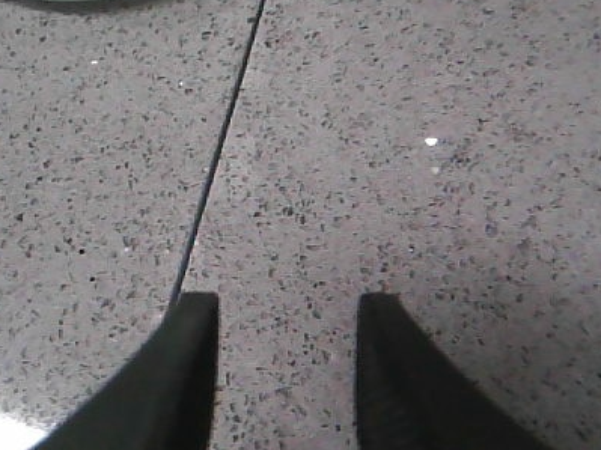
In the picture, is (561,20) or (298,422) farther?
(561,20)

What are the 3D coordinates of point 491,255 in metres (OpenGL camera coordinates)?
(0.062, -0.010, -0.244)

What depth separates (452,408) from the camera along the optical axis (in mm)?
85

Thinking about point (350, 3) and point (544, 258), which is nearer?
point (544, 258)

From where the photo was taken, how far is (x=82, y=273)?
0.252 metres

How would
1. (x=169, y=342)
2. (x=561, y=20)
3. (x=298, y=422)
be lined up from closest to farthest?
(x=169, y=342), (x=298, y=422), (x=561, y=20)

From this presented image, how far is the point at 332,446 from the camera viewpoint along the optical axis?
23.2 cm

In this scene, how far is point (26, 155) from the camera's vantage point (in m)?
0.266

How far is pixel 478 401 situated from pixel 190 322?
39 mm

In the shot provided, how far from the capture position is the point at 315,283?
24.5 centimetres

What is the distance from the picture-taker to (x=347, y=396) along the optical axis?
23.5cm

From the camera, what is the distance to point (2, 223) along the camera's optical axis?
259 millimetres

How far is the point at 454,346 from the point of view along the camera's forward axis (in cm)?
23.7

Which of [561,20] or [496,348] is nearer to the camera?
[496,348]

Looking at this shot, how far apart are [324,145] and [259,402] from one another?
8.9 centimetres

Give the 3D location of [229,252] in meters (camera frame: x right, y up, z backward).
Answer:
(-0.024, -0.009, -0.251)

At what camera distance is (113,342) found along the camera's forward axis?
244 mm

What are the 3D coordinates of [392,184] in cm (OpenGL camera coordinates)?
(3.1, 1.4, -25.3)

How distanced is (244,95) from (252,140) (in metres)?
0.018

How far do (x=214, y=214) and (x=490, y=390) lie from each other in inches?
4.13

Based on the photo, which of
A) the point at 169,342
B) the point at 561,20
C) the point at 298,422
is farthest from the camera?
the point at 561,20

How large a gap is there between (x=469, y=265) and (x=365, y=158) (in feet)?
0.164

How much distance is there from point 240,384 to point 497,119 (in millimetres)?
125
